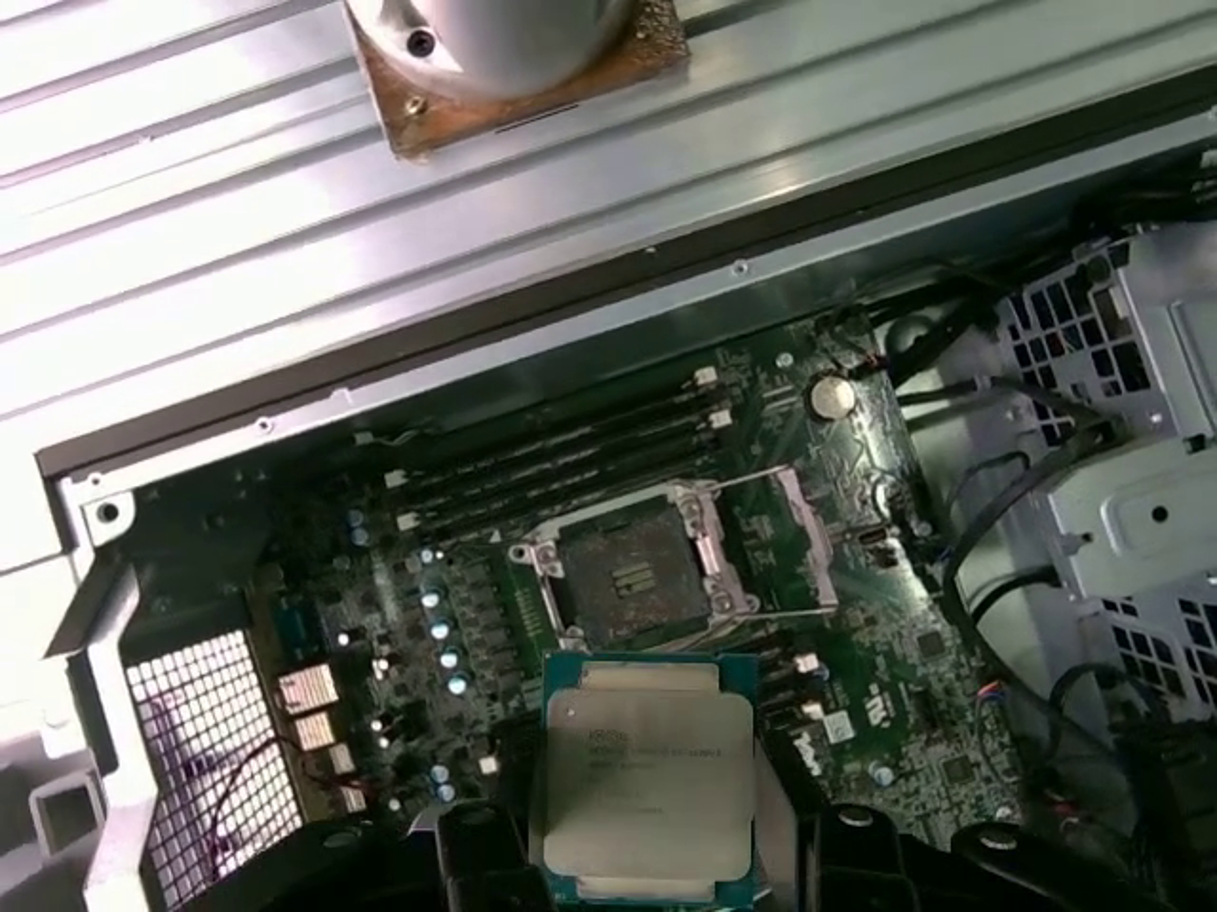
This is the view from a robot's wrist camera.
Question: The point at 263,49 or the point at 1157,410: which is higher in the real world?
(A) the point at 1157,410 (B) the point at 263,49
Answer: (A)

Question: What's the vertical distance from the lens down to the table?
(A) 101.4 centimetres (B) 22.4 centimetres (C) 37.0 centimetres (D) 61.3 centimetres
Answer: (C)

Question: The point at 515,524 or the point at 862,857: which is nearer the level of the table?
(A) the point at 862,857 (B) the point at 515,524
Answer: (B)

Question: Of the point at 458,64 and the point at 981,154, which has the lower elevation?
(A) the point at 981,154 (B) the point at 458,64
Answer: (B)

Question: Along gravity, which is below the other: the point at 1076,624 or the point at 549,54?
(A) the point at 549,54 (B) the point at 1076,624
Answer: (B)

